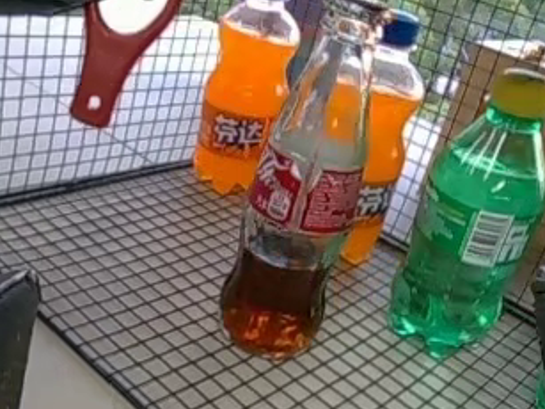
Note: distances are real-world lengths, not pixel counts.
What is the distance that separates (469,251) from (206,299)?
14.1 centimetres

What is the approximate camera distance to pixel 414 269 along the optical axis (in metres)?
0.382

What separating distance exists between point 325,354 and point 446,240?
8.6cm

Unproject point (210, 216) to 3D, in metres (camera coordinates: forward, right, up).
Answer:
(0.476, -0.043, -0.008)

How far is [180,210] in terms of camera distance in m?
0.474

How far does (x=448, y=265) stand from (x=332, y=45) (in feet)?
0.431

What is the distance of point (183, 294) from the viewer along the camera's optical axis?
389 millimetres

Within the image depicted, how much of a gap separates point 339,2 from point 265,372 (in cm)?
17.7

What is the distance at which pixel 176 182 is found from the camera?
0.510m

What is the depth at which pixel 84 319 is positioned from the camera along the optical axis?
1.140ft

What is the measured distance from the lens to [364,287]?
1.455 ft

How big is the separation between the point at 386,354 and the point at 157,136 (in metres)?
0.273

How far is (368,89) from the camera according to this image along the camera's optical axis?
321 mm

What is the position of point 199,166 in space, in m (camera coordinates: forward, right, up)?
(0.511, -0.054, 0.028)

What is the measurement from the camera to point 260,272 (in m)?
0.337

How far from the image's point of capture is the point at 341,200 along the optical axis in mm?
326

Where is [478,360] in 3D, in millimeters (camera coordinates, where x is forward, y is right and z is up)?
(403, 116, -88)

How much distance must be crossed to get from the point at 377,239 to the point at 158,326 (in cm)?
19.2
